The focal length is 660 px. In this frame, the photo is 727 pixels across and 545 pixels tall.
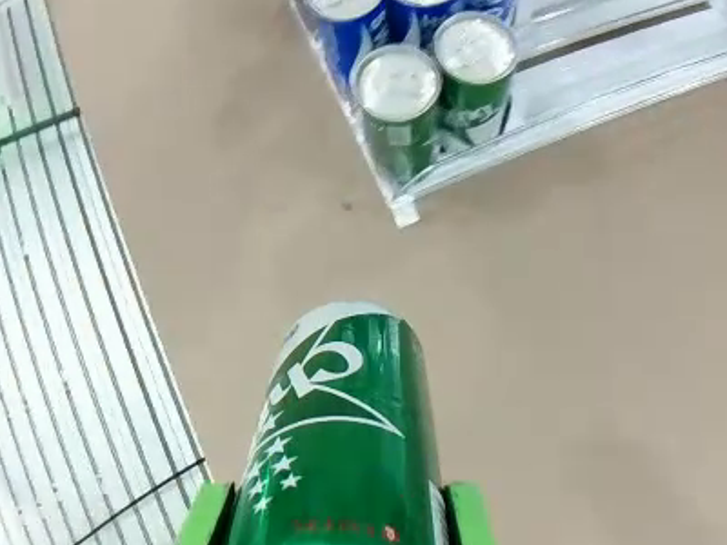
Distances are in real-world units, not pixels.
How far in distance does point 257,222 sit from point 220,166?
0.201ft

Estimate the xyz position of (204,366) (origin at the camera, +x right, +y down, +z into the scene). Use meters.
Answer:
(-0.128, 0.074, 0.510)

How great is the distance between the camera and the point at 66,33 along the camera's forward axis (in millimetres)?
588

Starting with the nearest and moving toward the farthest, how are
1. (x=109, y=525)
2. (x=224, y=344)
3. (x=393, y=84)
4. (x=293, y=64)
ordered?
(x=393, y=84), (x=224, y=344), (x=293, y=64), (x=109, y=525)

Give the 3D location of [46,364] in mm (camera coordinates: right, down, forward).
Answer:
(-355, 98, 667)

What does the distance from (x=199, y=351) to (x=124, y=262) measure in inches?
8.65

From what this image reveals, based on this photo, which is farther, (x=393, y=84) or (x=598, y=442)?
(x=598, y=442)

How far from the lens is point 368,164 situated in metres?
0.525

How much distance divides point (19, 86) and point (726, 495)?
0.883m

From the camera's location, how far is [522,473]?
0.468 m

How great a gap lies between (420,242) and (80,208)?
0.409 m

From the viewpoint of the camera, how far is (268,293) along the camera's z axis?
0.515m

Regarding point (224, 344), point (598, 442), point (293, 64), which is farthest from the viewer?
point (293, 64)

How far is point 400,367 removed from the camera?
170 millimetres

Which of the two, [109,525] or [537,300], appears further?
[109,525]

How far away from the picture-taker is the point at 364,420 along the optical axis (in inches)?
5.38

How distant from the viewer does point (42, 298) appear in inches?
26.80

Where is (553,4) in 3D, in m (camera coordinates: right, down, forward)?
(0.168, -0.238, 0.529)

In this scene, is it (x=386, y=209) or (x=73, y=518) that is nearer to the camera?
(x=386, y=209)

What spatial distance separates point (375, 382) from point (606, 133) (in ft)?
1.404

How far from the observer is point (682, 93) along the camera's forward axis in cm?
50.7

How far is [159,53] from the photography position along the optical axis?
0.568 meters

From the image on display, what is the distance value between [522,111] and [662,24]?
0.544 feet
